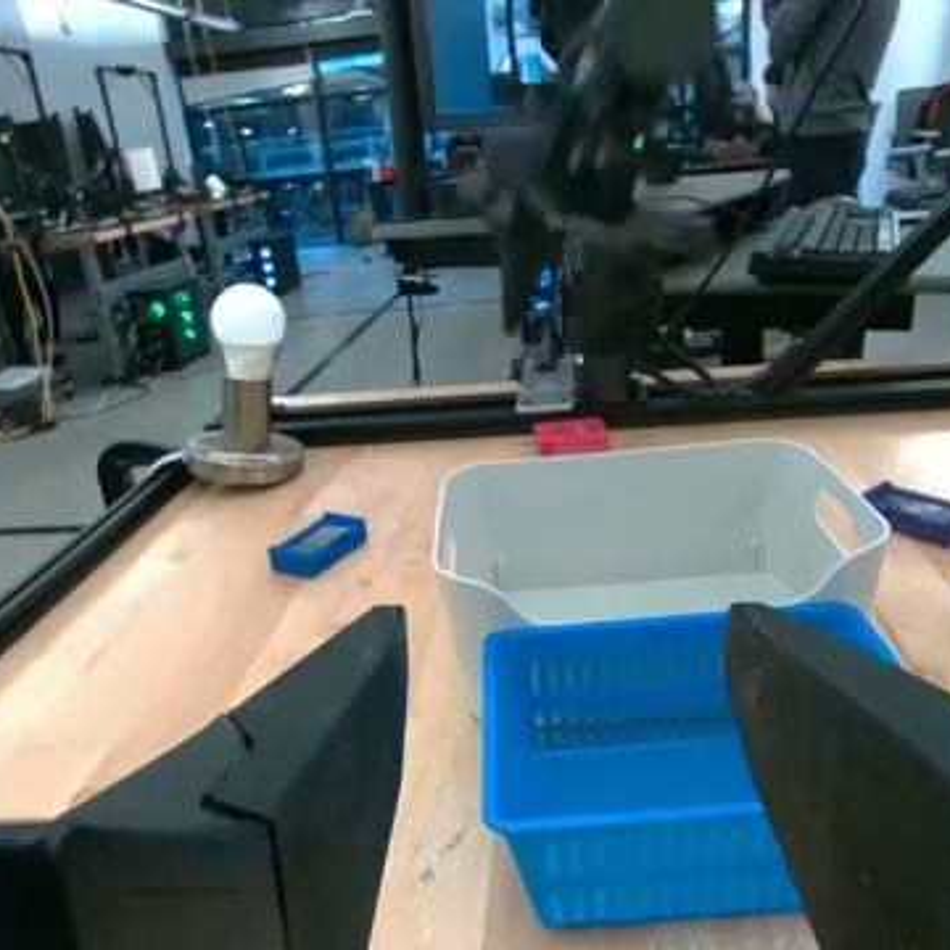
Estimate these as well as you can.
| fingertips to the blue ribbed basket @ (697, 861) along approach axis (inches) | 4.3 |
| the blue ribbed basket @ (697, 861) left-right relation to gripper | right |
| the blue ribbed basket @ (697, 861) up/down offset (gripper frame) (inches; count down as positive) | 5.5 |
